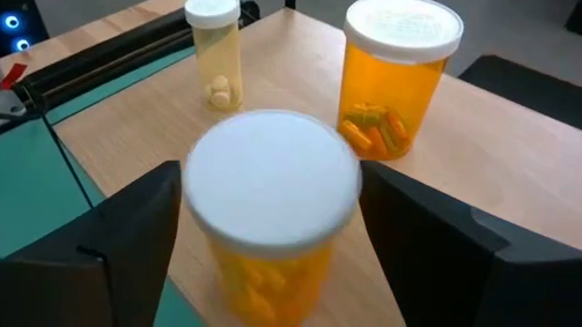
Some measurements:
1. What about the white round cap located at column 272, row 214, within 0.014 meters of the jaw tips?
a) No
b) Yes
a
